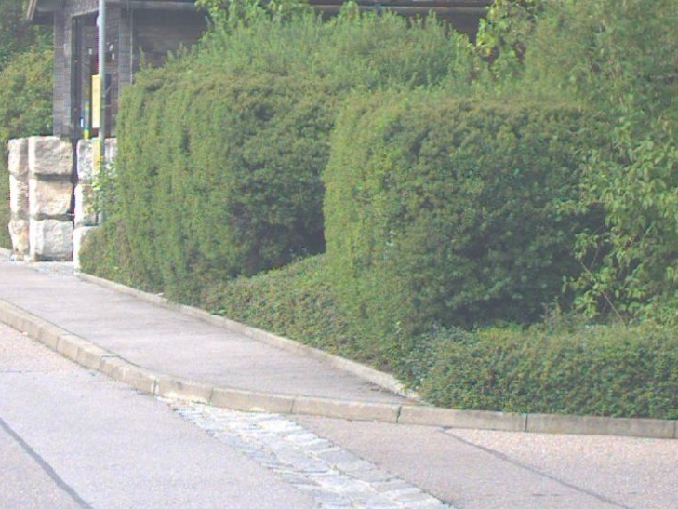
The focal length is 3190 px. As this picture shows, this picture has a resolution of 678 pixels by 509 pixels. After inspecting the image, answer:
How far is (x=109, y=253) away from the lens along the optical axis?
29.2 m

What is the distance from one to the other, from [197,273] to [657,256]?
877 cm

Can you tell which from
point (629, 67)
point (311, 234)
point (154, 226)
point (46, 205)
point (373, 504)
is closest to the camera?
point (373, 504)

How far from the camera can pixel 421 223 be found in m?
16.8

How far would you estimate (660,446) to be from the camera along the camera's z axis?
611 inches

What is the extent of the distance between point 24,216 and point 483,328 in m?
20.0

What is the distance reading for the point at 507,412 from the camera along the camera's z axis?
52.9 ft

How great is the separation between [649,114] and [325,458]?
2.49m

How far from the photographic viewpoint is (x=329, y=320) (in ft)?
65.3

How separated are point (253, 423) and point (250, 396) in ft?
2.18

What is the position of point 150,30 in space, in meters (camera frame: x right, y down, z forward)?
(-1.75, -2.06, 29.46)

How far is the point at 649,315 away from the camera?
54.6 ft

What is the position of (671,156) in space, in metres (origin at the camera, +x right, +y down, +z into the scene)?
(1.64, -0.48, 15.92)

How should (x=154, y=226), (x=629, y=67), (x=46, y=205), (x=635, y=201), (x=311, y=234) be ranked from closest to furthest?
1. (x=635, y=201)
2. (x=629, y=67)
3. (x=311, y=234)
4. (x=154, y=226)
5. (x=46, y=205)

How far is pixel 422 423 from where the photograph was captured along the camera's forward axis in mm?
16402

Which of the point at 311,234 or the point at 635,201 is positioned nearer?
the point at 635,201

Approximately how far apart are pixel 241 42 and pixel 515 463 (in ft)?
36.9

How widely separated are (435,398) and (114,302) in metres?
8.81

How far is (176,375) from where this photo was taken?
61.2 feet

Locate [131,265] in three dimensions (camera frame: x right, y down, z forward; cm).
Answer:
(-183, 10, 2809)

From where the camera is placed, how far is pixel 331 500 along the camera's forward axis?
13.3 meters

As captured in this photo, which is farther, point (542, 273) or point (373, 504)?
point (542, 273)
